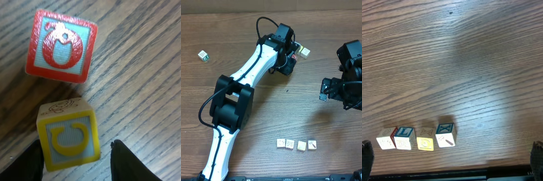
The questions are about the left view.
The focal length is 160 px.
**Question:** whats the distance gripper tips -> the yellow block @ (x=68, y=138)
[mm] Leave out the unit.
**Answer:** 16

